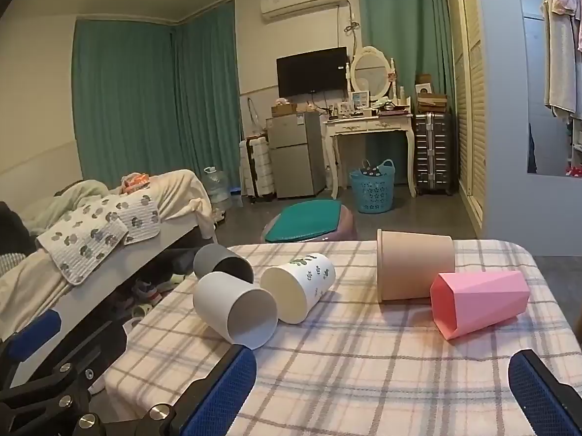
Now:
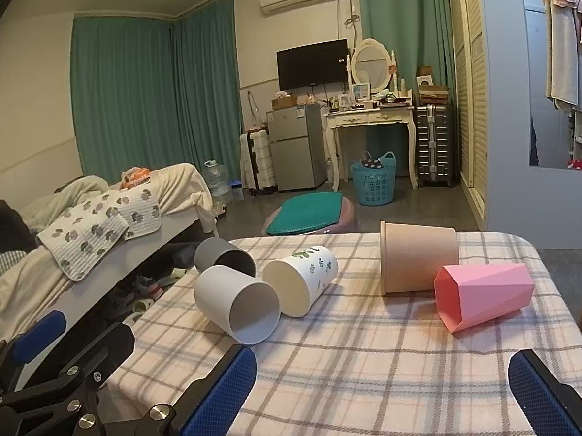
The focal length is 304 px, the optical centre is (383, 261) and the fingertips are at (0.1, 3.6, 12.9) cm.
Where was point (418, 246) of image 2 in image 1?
[414, 254]
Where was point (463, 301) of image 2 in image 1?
[459, 309]
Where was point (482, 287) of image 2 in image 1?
[477, 295]
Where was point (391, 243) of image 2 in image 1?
[387, 251]
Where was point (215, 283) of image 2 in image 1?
[214, 289]
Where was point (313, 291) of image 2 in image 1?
[310, 298]
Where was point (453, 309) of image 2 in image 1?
[449, 316]
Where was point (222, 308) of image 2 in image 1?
[221, 313]
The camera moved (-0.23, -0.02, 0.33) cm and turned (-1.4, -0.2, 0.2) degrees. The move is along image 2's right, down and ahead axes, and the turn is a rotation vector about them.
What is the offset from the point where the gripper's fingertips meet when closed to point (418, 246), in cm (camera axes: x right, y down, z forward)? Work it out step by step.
Match in image 1: (414, 254)
Lens distortion: small
Without the rotation = (414, 254) rotated by (1.4, 0.2, -0.2) degrees = (415, 246)
Shift in x = 415 - 418 = -3 px, too small to triangulate
Depth ≈ 32.9 cm
Right of the camera = (x - centre x) · depth / focal length = (418 - 383) · 32.9 / 304 = 3.8 cm
Down from the camera = (y - centre y) · depth / focal length = (246 - 261) · 32.9 / 304 = -1.6 cm
From the fingertips = (right, down, depth) - fingertips = (3.8, -1.6, 32.9) - (0.1, 3.6, 12.9) = (3.7, -5.2, 20.0) cm
Would closing now pinch that exact spot? no
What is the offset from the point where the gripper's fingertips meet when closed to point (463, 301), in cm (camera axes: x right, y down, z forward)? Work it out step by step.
Match in image 1: (459, 309)
Lens distortion: small
Without the rotation = (459, 309) rotated by (1.4, 0.2, -0.2) degrees = (460, 301)
Shift in x = 460 - 463 = -3 px, too small to triangulate
Depth ≈ 27.2 cm
Right of the camera ≈ 7.3 cm
Down from the camera ≈ 3.8 cm
From the fingertips = (right, down, depth) - fingertips = (7.3, 3.8, 27.2) - (0.1, 3.6, 12.9) = (7.2, 0.2, 14.3) cm
Would closing now pinch that exact spot? no
